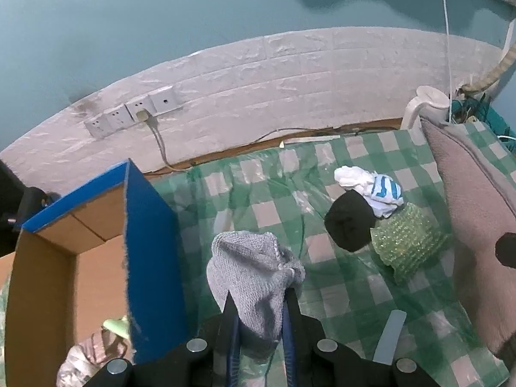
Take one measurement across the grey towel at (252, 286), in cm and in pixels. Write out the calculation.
True span ≈ 3.5 cm
Edge pixels: (206, 267), (283, 299)
Apparent span = √((283 - 206)² + (299 - 267)²) = 83 px
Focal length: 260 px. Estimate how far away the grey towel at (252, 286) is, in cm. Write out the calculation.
Depth = focal length × true span / apparent span = 260 × 3.5 / 83 = 11.0 cm
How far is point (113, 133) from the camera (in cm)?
74.1
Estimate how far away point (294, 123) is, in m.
0.843
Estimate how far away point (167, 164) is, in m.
0.910
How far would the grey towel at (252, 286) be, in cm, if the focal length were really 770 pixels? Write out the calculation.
Depth = focal length × true span / apparent span = 770 × 3.5 / 83 = 32.5 cm
